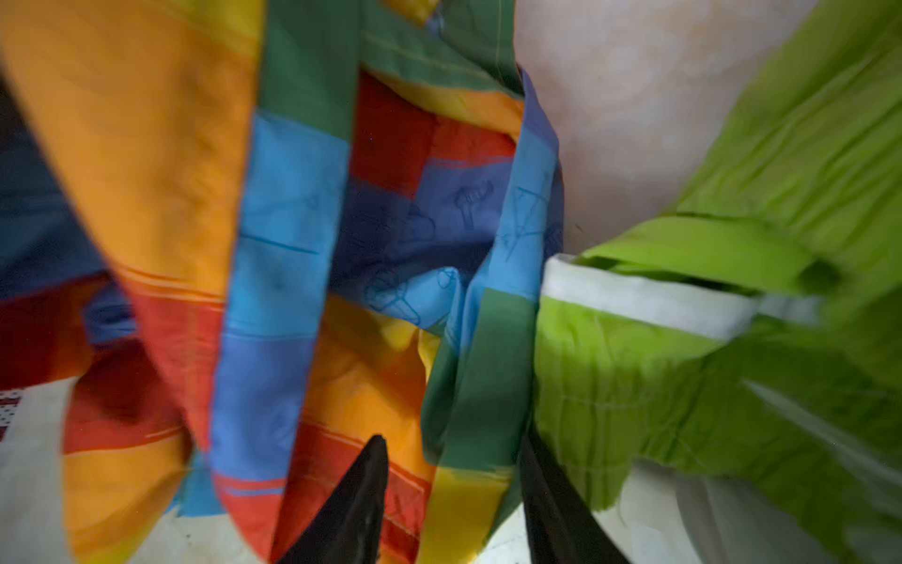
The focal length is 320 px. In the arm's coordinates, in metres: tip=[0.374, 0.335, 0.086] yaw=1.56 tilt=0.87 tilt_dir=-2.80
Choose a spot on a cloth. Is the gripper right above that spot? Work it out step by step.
Cloth: pixel (292, 220)
Going straight down, the gripper lands at: (453, 456)
Error right in the image: about -0.029 m
Error up in the image: about 0.059 m
Image right, in the arm's axes = (cos(yaw), sin(yaw)) = (cos(1.56), sin(1.56)) = (0.011, 1.000)
Image up, in the arm's axes = (-sin(yaw), cos(yaw)) = (-1.000, 0.011)
Move = error right * image right + error up * image up = -0.029 * (0.011, 1.000) + 0.059 * (-1.000, 0.011) = (-0.059, -0.028) m
New position = tip + move = (0.374, 0.335) + (-0.059, -0.028) = (0.315, 0.307) m
Length of the move = sqrt((-0.059)^2 + (-0.028)^2) = 0.065 m
Lined up (within 0.02 m)? 0.065 >= 0.02, so no
